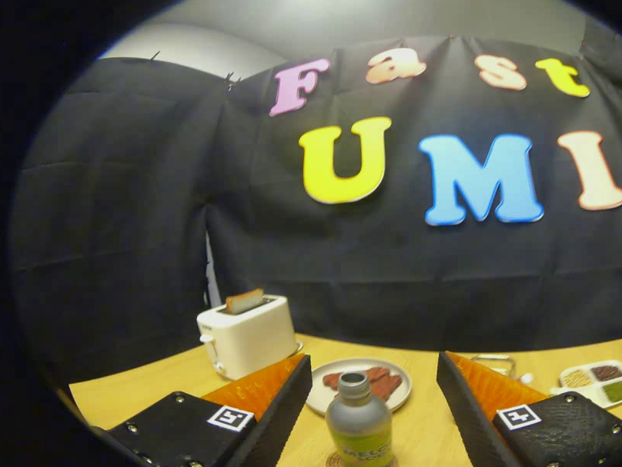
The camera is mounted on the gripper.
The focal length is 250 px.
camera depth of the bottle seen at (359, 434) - 142 mm
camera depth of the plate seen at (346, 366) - 426 mm
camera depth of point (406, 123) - 627 mm
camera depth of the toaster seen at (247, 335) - 447 mm
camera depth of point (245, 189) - 917 mm
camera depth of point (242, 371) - 423 mm
